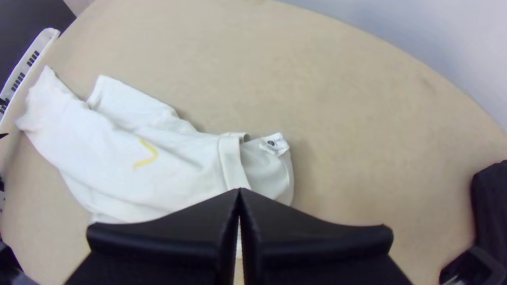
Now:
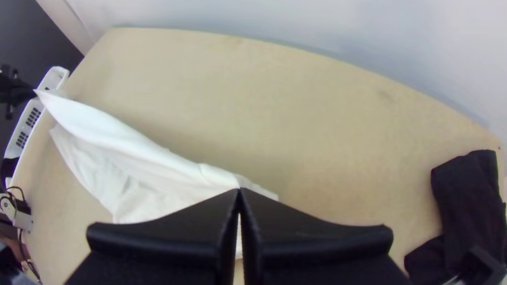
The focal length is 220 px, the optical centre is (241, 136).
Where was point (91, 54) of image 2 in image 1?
[85, 14]
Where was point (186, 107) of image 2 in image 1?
[192, 69]
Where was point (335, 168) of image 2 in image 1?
[380, 162]
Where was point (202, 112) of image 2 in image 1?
[213, 77]
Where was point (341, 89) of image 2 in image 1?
[384, 70]
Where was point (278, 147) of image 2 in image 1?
[313, 129]
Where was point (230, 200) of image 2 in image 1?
on the gripper
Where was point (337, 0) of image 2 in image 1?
out of view
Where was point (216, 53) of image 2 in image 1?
[233, 11]
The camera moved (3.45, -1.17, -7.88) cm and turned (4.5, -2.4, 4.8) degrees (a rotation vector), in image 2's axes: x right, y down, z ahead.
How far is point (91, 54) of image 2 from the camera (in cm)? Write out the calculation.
In image 1: (85, 14)
Lens distortion: too large to triangulate
Depth by eye ≈ 60.3 cm
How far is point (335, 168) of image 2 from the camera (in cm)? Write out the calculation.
In image 1: (380, 162)
Lens distortion: too large to triangulate
Depth by eye ≈ 26.6 cm
